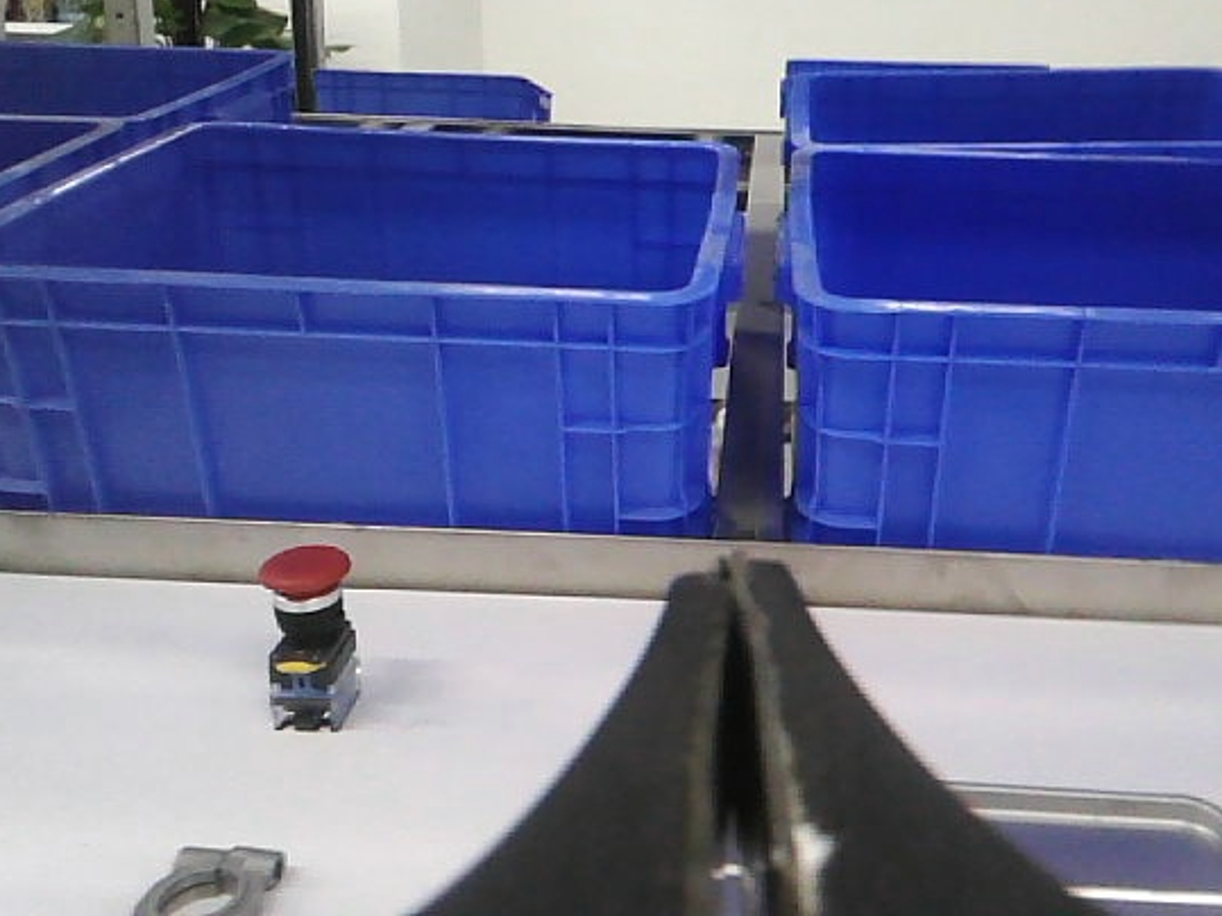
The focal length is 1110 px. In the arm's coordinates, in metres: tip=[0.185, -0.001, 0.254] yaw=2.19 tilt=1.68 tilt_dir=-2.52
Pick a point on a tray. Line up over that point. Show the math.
Tray: at (1105, 837)
Where the gripper would land: below the image
Error right in the image ≈ 0.145 m
Error up in the image ≈ 0.277 m
Image right, in the arm's axes = (cos(yaw), sin(yaw)) = (cos(2.19), sin(2.19)) = (-0.580, 0.814)
Image up, in the arm's axes = (-sin(yaw), cos(yaw)) = (-0.814, -0.580)
Move = error right × image right + error up × image up = 0.145 × (-0.580, 0.814) + 0.277 × (-0.814, -0.580) = (-0.310, -0.043) m
New position = tip + move = (0.185, -0.001) + (-0.310, -0.043) = (-0.125, -0.044) m
Length of the move = √((-0.310)² + (-0.043)²) = 0.313 m
Lined up to begin with (within 0.02 m)? 0.313 ≥ 0.02, so no
